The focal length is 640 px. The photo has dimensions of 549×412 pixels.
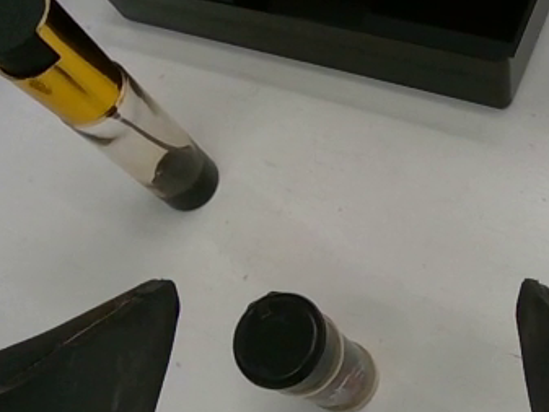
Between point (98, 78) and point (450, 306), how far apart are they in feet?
0.717

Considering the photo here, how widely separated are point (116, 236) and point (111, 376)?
0.340m

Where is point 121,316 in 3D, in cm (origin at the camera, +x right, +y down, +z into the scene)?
(-2.8, 2.1, 12.5)

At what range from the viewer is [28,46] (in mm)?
296

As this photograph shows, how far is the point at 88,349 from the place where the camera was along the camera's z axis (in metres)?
0.110

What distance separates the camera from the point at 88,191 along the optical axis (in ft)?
1.561

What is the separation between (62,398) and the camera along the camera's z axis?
101 mm

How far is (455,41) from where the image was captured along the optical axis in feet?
1.348

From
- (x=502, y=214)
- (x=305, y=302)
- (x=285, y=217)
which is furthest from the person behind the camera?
(x=285, y=217)

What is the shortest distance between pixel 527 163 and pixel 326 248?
5.15 inches

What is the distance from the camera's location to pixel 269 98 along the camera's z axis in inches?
17.77

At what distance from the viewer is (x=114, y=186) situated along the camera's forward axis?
469mm

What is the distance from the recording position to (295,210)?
0.409m

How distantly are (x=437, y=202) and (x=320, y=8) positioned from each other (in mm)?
177

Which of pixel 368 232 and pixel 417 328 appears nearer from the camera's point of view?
pixel 417 328

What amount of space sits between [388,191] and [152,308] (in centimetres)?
26.9

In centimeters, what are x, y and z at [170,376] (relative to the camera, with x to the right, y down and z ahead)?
(-6.2, 10.3, 39.4)

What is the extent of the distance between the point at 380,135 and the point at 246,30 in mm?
121

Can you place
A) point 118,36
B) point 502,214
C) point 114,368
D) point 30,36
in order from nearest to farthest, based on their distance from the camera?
point 114,368, point 30,36, point 502,214, point 118,36

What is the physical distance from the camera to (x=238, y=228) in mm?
418

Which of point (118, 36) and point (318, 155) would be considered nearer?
point (318, 155)

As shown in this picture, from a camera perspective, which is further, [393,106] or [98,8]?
[98,8]

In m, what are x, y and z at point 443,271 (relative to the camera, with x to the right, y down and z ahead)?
(0.097, 0.037, 0.357)
